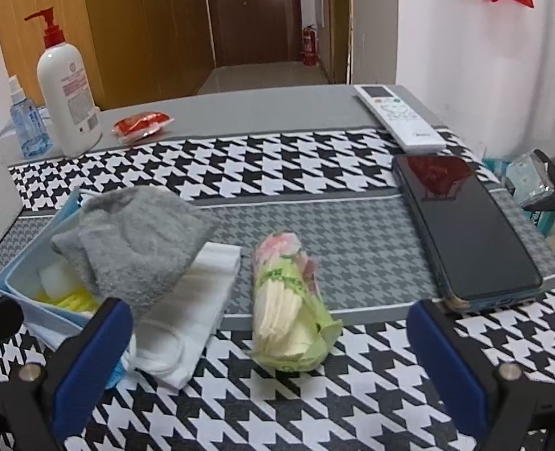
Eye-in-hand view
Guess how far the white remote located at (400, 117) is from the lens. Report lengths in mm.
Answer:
about 329mm
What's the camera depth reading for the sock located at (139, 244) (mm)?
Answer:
about 151mm
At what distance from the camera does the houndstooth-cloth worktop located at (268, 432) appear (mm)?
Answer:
about 131mm
